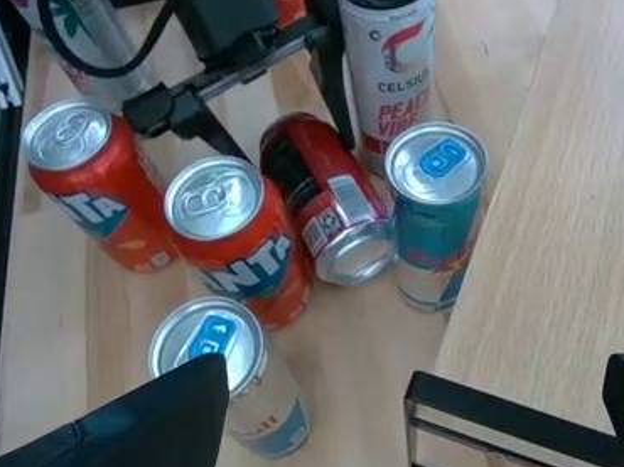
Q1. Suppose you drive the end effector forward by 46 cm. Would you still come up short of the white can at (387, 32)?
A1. No

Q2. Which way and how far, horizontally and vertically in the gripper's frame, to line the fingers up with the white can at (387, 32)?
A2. The alignment correction needed for the white can at (387, 32) in the tool frame is 0.6 cm to the left and 8.3 cm up.

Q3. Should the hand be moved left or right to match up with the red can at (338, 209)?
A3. Horizontally, the red can at (338, 209) is offset from the gripper to the left.

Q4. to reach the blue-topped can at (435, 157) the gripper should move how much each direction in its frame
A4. The arm brings its fingertips to the blue-topped can at (435, 157) by translating the gripper 1.8 cm to the right, 2.0 cm up and 19.1 cm forward.

